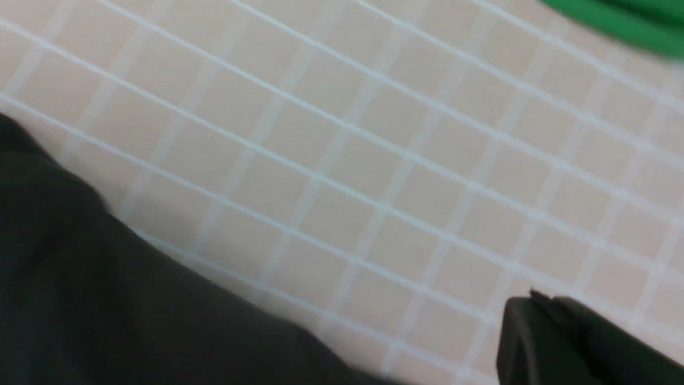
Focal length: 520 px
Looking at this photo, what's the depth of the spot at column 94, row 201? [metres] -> ~0.295 meters
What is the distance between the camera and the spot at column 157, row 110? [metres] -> ~0.326 meters
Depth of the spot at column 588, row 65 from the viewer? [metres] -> ~0.348 meters
